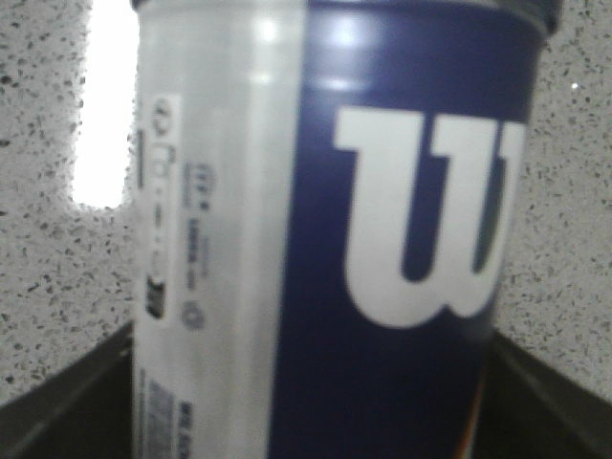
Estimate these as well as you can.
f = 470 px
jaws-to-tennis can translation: Right: 0.001 m, up: 0.045 m and back: 0.038 m.
